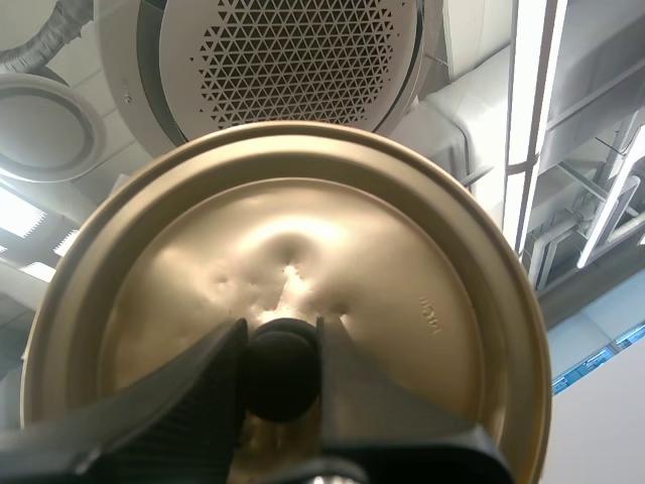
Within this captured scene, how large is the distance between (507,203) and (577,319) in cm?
338.8

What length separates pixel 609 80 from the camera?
80.88 inches

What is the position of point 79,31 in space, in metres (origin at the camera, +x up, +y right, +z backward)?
(0.512, -0.614, -0.948)

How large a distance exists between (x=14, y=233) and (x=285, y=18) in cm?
91.1

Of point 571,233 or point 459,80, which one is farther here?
point 571,233

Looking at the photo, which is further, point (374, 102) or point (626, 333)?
point (626, 333)

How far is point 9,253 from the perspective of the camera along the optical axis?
1.067 meters

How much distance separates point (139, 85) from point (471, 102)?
5.161 ft

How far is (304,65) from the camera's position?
40.99 inches

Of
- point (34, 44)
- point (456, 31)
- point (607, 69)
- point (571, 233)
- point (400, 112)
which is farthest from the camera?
point (571, 233)

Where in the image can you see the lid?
(403, 262)

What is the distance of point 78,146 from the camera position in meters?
1.009

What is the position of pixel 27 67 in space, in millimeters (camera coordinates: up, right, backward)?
(430, -746, -958)

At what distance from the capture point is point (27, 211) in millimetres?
1029

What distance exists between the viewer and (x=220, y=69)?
3.118 feet

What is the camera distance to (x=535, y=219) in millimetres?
3846

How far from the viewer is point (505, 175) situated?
1.986 meters

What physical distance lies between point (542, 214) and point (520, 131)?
2442 mm
